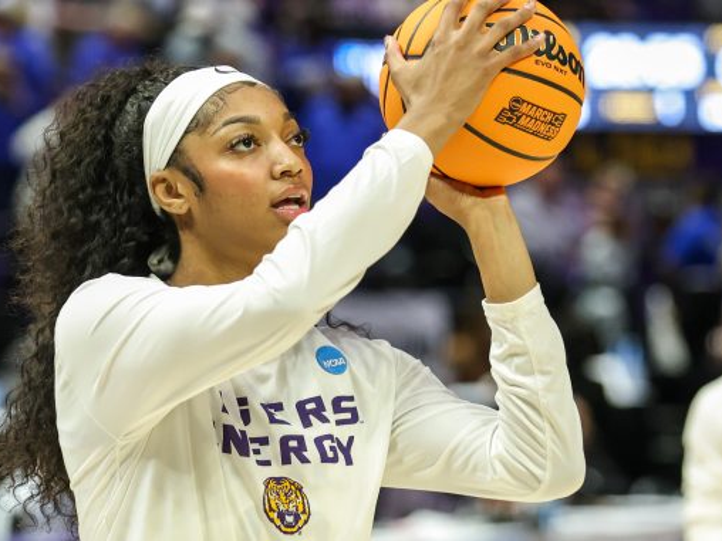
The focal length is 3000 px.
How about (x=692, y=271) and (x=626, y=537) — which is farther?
(x=692, y=271)

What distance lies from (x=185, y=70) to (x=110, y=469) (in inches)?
39.6

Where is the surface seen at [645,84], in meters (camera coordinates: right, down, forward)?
(2.68, -1.75, 28.23)

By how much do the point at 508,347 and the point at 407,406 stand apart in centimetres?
40

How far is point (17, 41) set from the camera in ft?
75.3

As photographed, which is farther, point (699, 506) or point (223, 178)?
point (699, 506)

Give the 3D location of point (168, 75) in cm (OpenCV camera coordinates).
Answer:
(-40, -40, 617)

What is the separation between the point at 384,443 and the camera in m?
5.83

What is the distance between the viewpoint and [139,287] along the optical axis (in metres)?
5.46

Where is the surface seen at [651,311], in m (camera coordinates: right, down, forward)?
(2.24, 0.32, 23.16)

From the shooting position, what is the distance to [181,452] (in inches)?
221

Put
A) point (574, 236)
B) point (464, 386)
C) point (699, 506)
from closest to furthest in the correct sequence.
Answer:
point (699, 506)
point (464, 386)
point (574, 236)

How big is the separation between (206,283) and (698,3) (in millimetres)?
24574

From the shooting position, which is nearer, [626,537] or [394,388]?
[394,388]

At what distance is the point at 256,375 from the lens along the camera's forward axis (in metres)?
5.80

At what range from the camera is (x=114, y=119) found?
612cm

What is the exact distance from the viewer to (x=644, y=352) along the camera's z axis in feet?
74.5

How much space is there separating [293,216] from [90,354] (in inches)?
20.6

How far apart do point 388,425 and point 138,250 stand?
0.63 metres

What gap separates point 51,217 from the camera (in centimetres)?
622

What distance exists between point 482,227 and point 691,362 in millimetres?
17371

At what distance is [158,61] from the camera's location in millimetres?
6428

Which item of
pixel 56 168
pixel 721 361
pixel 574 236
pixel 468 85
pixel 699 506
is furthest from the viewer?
pixel 574 236
